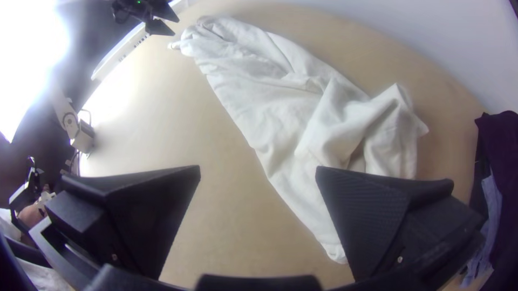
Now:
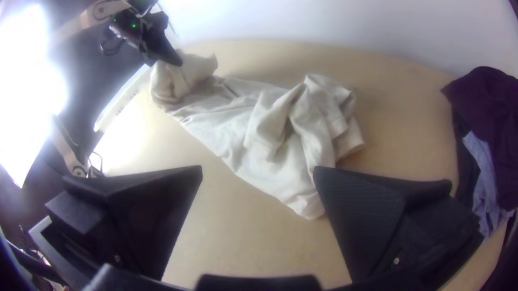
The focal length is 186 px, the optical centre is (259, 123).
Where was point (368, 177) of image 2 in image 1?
on the gripper
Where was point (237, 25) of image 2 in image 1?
out of view
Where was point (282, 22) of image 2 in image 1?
out of view
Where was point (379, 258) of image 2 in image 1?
on the gripper
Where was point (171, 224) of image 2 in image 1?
on the gripper
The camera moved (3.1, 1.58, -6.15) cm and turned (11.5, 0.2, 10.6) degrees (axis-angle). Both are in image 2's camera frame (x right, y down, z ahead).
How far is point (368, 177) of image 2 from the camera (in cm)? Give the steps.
Match in image 1: it moves with the camera, so can't triangulate
Estimated depth ~ 6.4 cm
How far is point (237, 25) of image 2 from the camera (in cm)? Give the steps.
Match in image 1: out of view, so can't triangulate
Estimated depth ~ 71.8 cm
